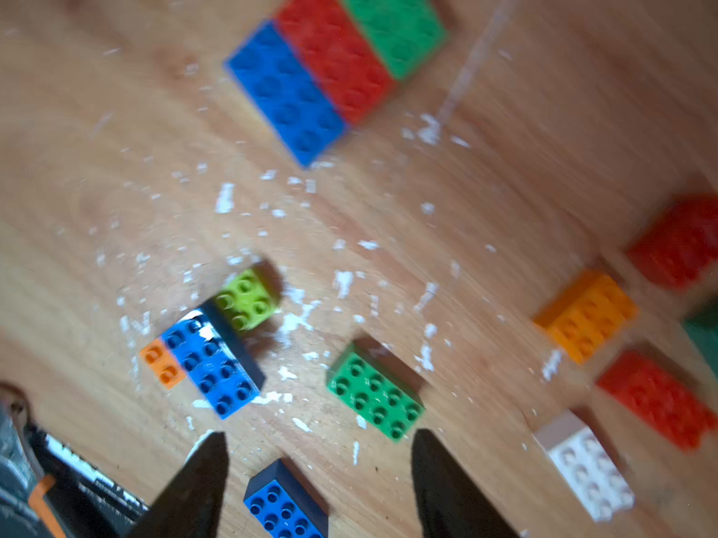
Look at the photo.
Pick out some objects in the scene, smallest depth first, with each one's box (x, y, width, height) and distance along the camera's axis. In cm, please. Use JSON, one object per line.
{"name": "green toy brick", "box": [340, 0, 107, 81], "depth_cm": 15.8}
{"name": "red toy brick", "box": [275, 0, 120, 125], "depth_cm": 15.9}
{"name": "blue toy brick", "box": [226, 22, 120, 145], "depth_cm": 16.1}
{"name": "blue toy brick", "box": [162, 300, 103, 119], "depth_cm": 18.4}
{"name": "orange toy brick", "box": [534, 269, 104, 95], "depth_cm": 19.8}
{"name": "green toy brick", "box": [215, 269, 62, 63], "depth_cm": 20.4}
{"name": "green toy brick", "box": [328, 344, 96, 98], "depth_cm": 21.1}
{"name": "white toy brick", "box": [534, 412, 101, 110], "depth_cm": 21.3}
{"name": "orange toy brick", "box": [140, 338, 46, 51], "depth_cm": 21.3}

